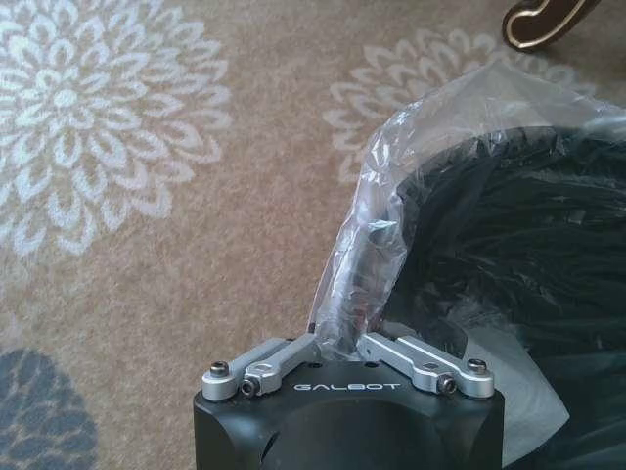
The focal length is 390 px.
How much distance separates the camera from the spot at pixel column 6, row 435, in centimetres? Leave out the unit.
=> 36.3
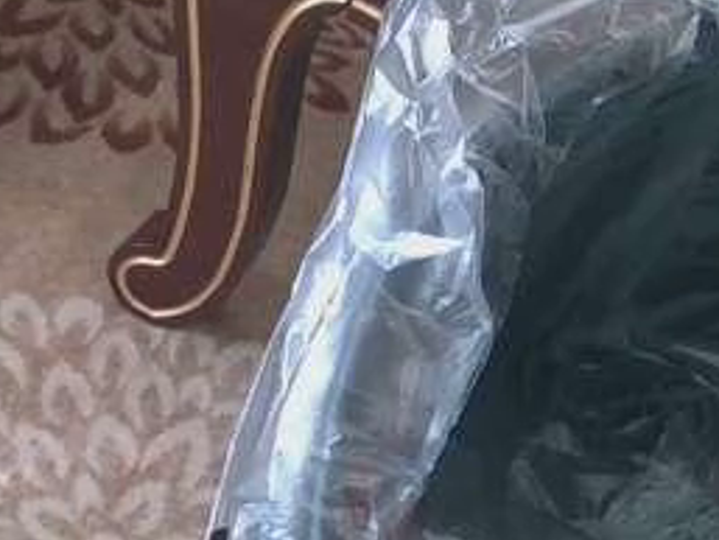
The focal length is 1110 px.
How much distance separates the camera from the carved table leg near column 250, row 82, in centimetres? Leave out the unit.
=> 66.7
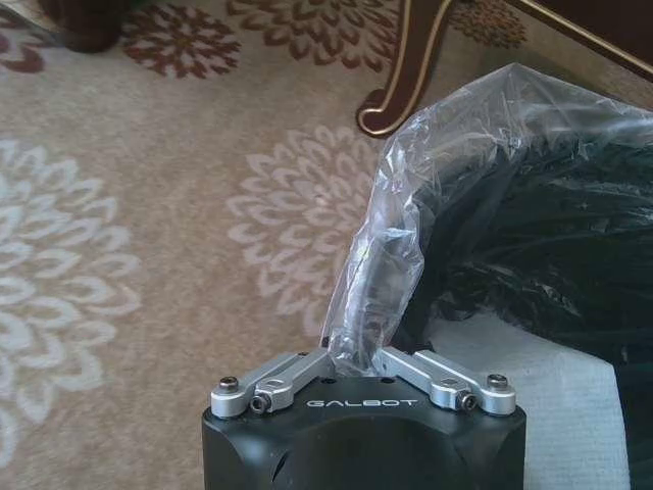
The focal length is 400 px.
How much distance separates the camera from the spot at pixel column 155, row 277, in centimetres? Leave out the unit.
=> 52.5
